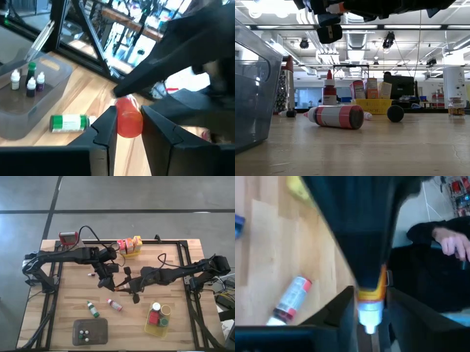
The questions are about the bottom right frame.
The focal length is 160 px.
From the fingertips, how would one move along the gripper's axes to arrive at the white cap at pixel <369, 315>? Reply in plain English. The arm brings its fingertips to the white cap at pixel <369, 315> by translating the gripper 0.1 inches left, 0.4 inches down and 0.5 inches back.
